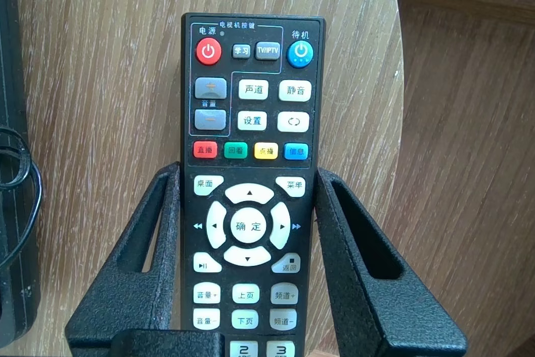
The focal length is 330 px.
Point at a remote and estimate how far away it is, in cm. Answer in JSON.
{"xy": [250, 212], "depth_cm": 11.5}
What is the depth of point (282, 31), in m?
0.11
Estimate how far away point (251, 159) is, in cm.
11.3
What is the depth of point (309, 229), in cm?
11.6
